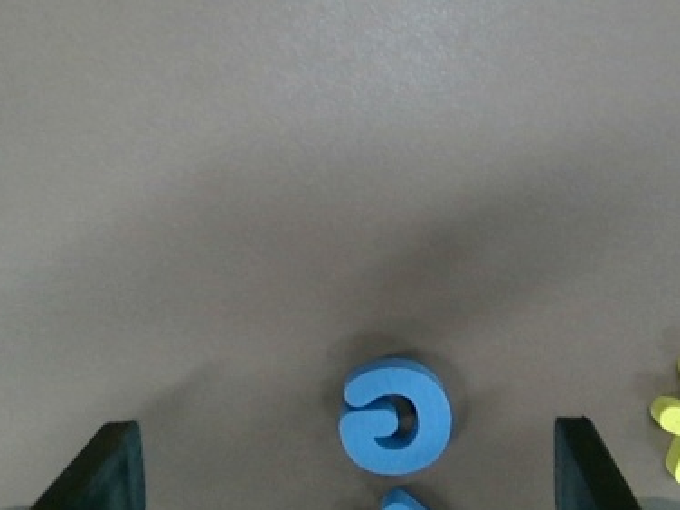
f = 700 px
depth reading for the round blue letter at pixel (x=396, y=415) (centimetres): 20
